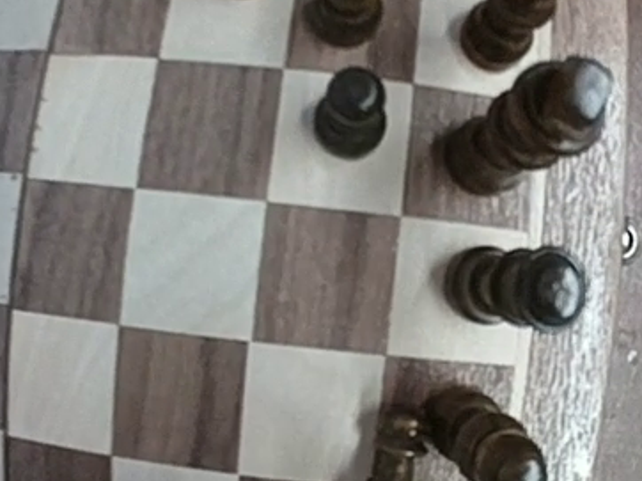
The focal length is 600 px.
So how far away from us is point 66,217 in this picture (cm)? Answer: 12.9 cm, roughly.
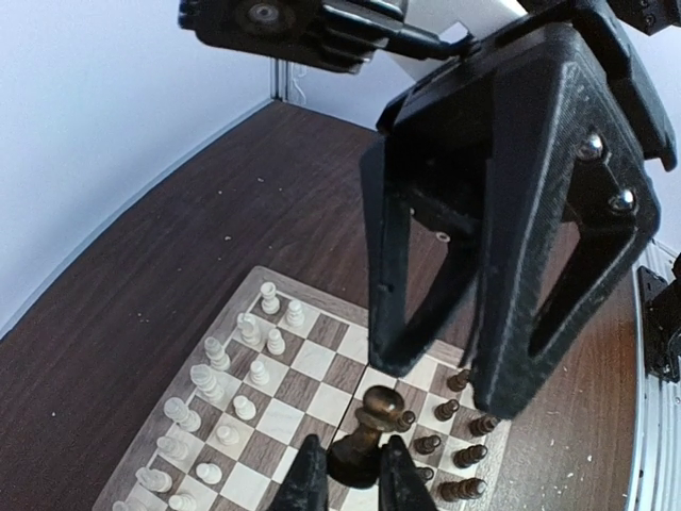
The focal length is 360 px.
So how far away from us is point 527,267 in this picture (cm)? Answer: 6.6 cm, roughly.
